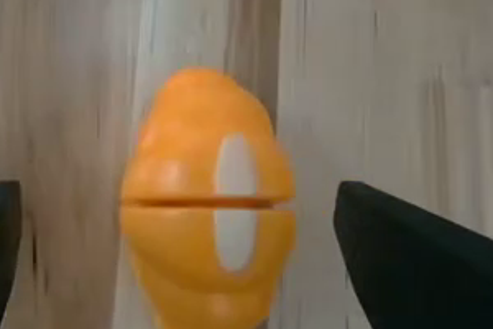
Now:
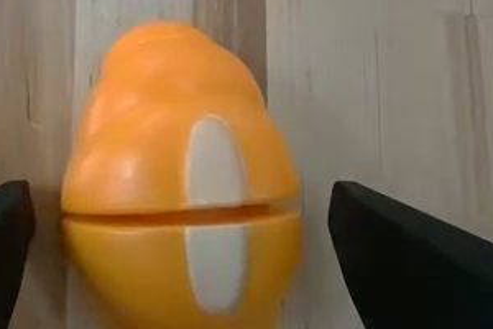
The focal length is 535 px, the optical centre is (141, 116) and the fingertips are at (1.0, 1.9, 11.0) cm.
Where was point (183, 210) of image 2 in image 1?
[212, 198]
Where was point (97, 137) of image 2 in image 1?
[150, 146]
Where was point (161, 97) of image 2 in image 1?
[199, 121]
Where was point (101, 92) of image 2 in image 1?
[154, 116]
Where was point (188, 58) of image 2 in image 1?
[219, 95]
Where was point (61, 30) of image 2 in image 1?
[125, 71]
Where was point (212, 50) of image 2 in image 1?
[237, 90]
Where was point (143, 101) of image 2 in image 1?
[186, 123]
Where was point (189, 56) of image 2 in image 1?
[220, 94]
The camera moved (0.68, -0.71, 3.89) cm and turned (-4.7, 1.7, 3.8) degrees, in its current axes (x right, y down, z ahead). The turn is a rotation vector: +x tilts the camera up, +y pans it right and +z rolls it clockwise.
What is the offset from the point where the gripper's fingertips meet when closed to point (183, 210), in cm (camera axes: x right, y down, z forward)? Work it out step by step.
Same point in image 1: (212, 198)
Lens distortion: small
With the camera's turn undone = (212, 198) rotated by (4.7, -1.7, -3.8) degrees = (199, 149)
Disparity in y = 149 - 210 = -61 px
Pixels from centre = 149 - 116 = 33 px
Depth = (focal length * move down - pixels from centre * move ahead) / disparity = (535 * (-0.71) - 33 * 3.89) / (-61) = (-379.85 - 128.37) / (-61) = -508.22 / (-61) = 8.3 cm
Right of the camera = (x - centre x) * depth / focal length = (183 - 141) * 8.3 / 535 = 0.7 cm
Down from the camera = (y - centre y) * depth / focal length = (210 - 116) * 8.3 / 535 = 1.5 cm
From the fingertips = (right, down, depth) - fingertips = (0.7, 1.5, 8.3) - (1.0, 1.9, 11.0) = (-0.3, -0.4, -2.7) cm
Would closing now pinch that exact spot? maybe
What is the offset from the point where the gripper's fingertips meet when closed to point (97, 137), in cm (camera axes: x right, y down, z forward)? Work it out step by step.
Same point in image 1: (150, 146)
Lens distortion: small
With the camera's turn undone = (150, 146) rotated by (4.7, -1.7, -3.8) degrees = (135, 102)
Disparity in x = 135 - 97 = 38 px
Pixels from centre = 135 - 141 = -6 px
Depth = (focal length * move right - pixels from centre * move ahead) / disparity = (535 * 0.68 - (-6) * 3.89) / 38 = (363.8 - (-23.34)) / 38 = 387.14 / 38 = 10.2 cm
Right of the camera = (x - centre x) * depth / focal length = (97 - 141) * 10.2 / 535 = -0.8 cm
Down from the camera = (y - centre y) * depth / focal length = (137 - 116) * 10.2 / 535 = 0.4 cm
From the fingertips = (right, down, depth) - fingertips = (-0.8, 0.4, 10.2) - (1.0, 1.9, 11.0) = (-1.8, -1.5, -0.8) cm
Would closing now pinch that exact spot? maybe
